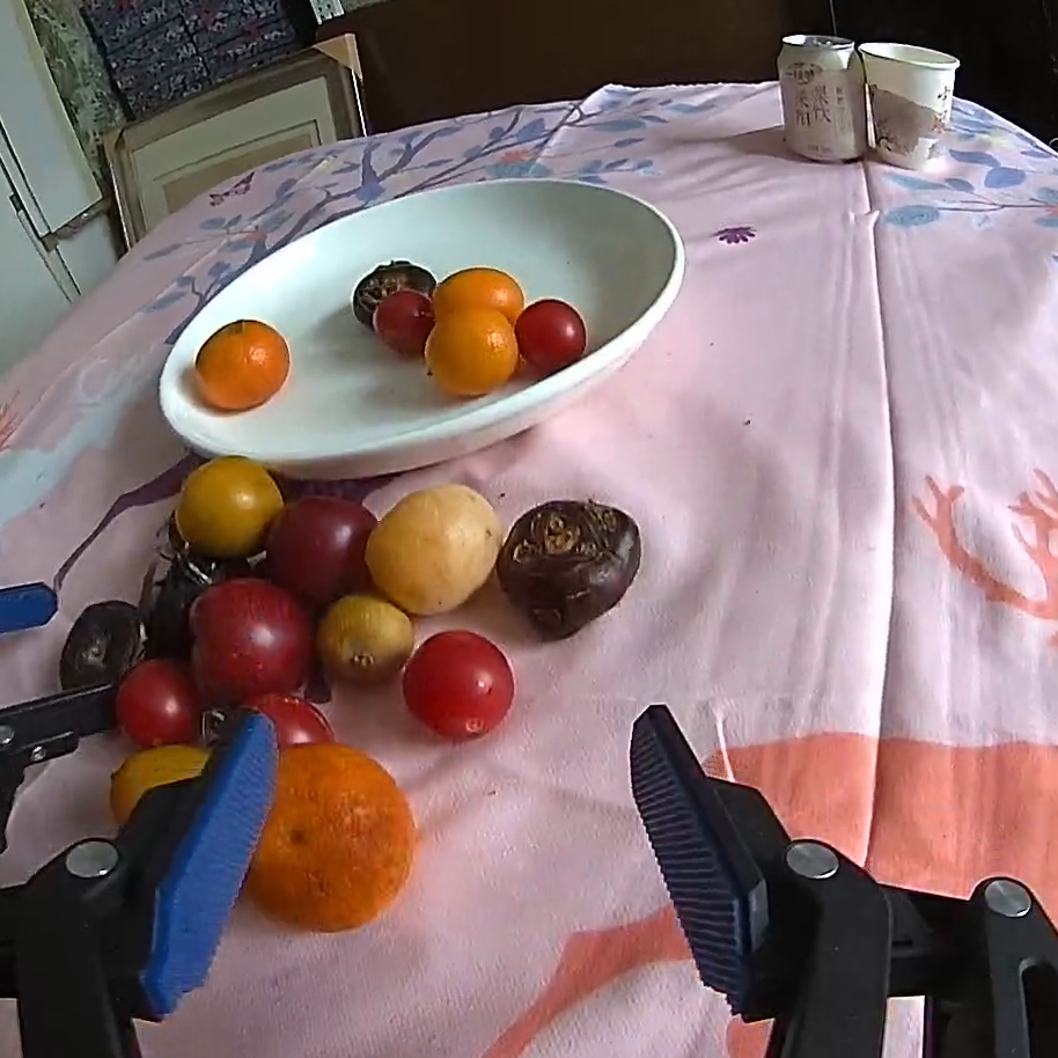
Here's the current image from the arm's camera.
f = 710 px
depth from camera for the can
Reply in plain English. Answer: About 35.9 centimeters.
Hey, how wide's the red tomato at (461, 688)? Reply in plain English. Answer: Just about 2.9 centimeters.
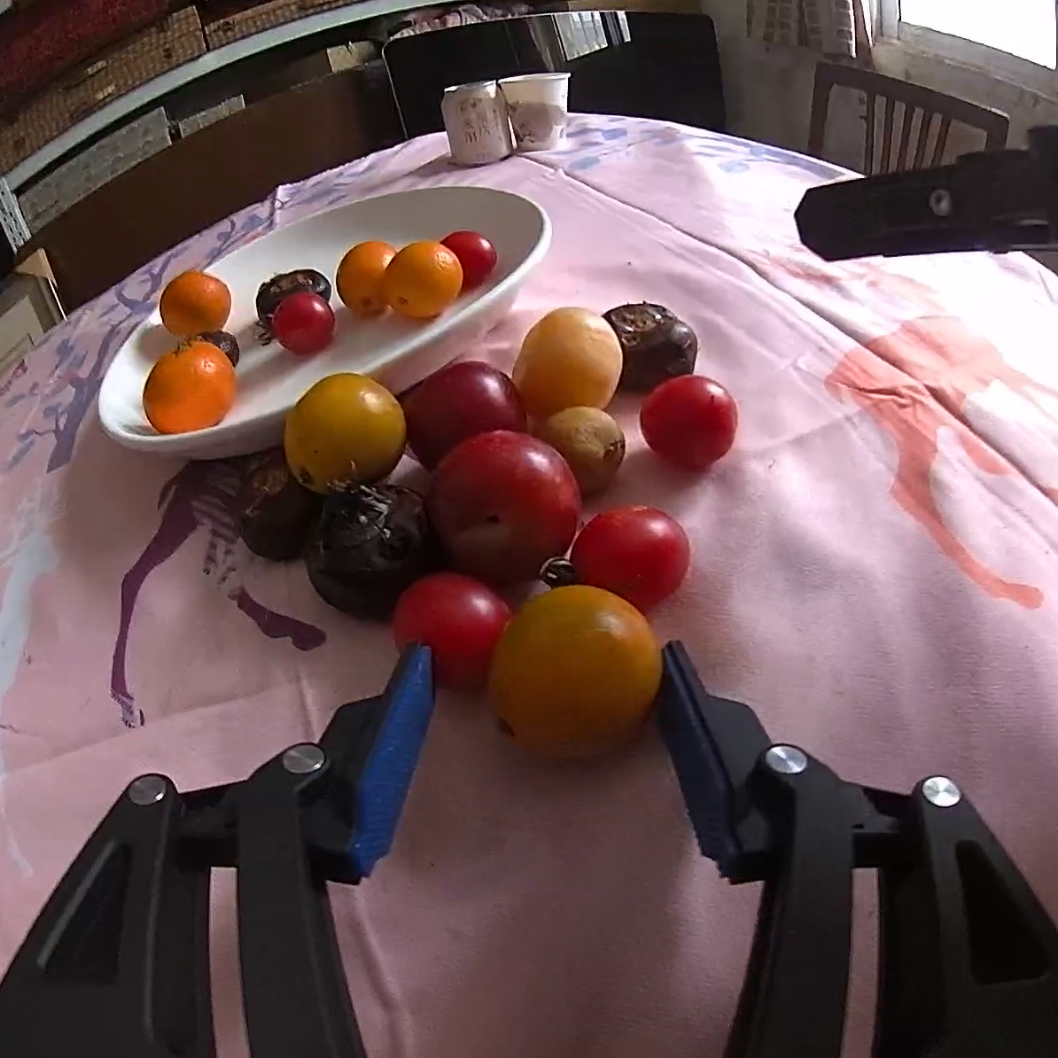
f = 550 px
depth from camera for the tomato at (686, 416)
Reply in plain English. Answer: About 15.9 centimeters.
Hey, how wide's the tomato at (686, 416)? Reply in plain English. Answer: Just about 3.0 centimeters.
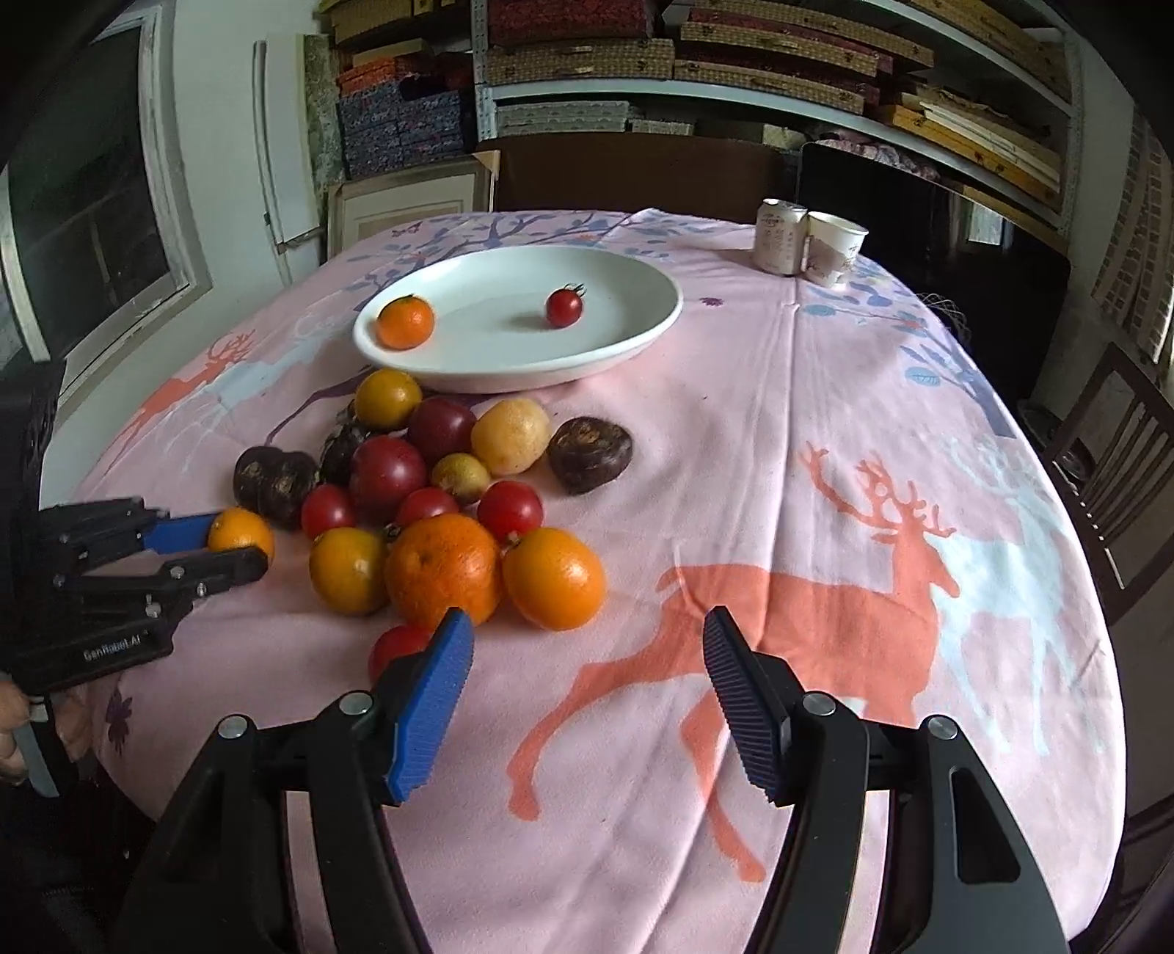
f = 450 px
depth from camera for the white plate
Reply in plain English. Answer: About 32.2 centimeters.
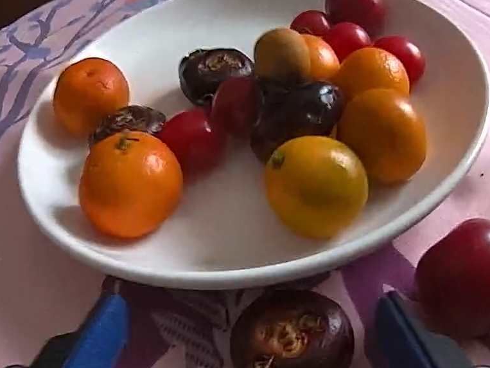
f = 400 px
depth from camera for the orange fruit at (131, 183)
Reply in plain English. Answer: About 14.8 centimeters.
